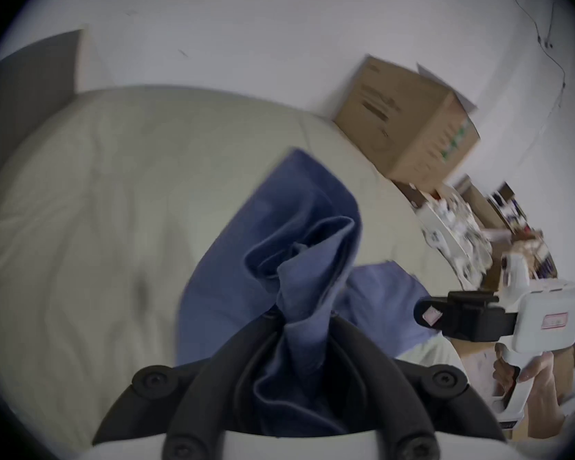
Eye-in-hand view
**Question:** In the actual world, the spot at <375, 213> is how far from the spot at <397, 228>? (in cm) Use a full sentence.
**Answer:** The distance from the spot at <375, 213> to the spot at <397, 228> is 9 cm.

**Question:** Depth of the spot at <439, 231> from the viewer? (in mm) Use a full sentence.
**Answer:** The spot at <439, 231> sits 547 mm from the camera.

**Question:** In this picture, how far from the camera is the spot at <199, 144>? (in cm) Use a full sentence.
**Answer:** From where the picture was taken, the spot at <199, 144> is about 42 cm away.

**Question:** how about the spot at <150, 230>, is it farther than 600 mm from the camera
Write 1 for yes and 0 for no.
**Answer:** 0

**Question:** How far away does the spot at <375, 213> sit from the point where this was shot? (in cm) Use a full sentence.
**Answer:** Seen from the camera, the spot at <375, 213> lies at a depth of 51 cm.

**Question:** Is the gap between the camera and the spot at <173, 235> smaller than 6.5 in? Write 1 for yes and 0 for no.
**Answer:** 0

